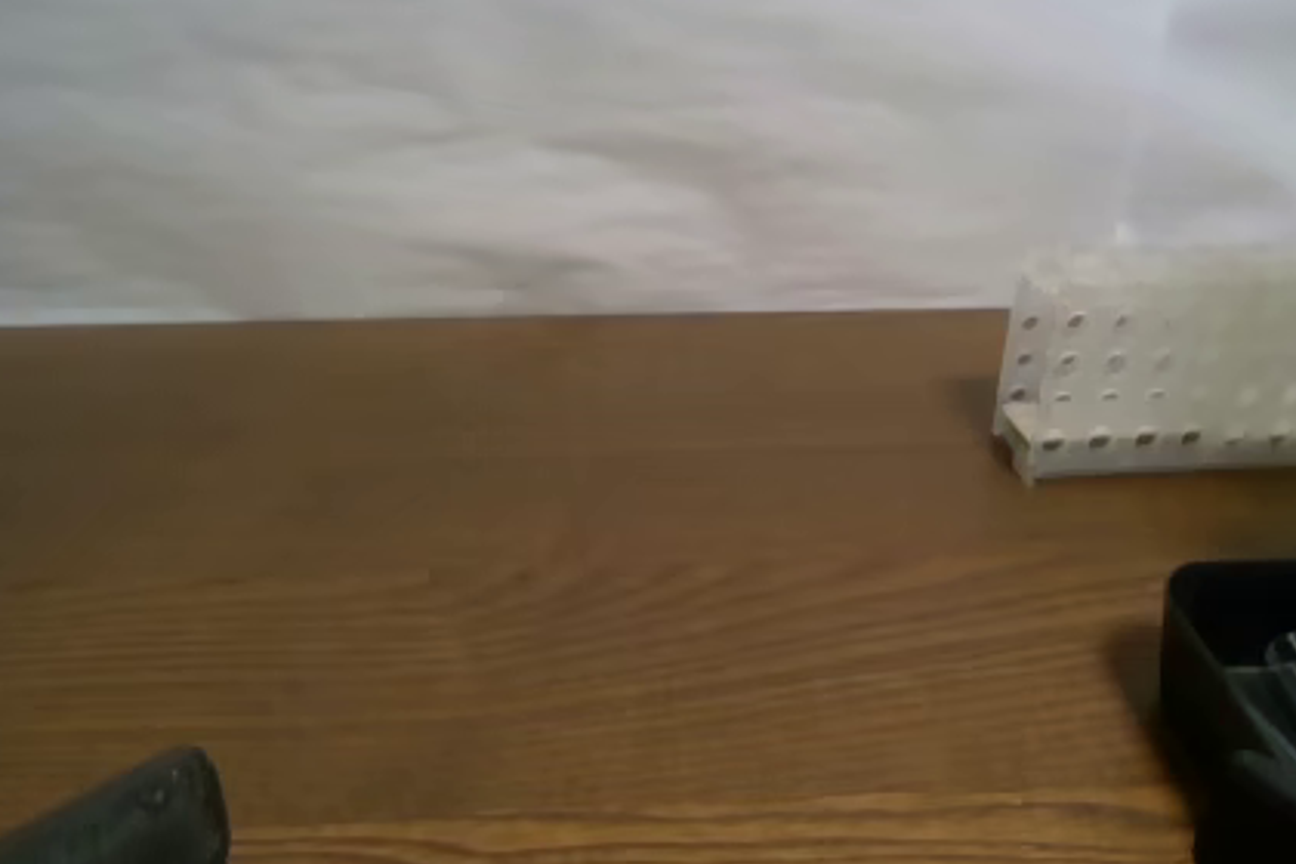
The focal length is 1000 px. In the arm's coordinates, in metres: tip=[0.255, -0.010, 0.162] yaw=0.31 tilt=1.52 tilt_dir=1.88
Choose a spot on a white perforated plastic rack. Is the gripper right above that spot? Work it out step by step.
White perforated plastic rack: at (1214, 359)
Going straight down, the gripper lands: below the picture
Gap right in the picture ≈ 0.207 m
Gap up in the picture ≈ 0.358 m
Picture right, in the arm's axes = (cos(yaw), sin(yaw)) = (cos(0.31), sin(0.31)) = (0.952, 0.305)
Picture up, in the arm's axes = (-sin(yaw), cos(yaw)) = (-0.305, 0.952)
Move = gap right * picture right + gap up * picture up = 0.207 * (0.952, 0.305) + 0.358 * (-0.305, 0.952) = (0.088, 0.404) m
New position = tip + move = (0.255, -0.010) + (0.088, 0.404) = (0.343, 0.394) m
Distance to move = sqrt(0.088^2 + 0.404^2) = 0.413 m
Lined up (within 0.02 m)? 0.413 >= 0.02, so no
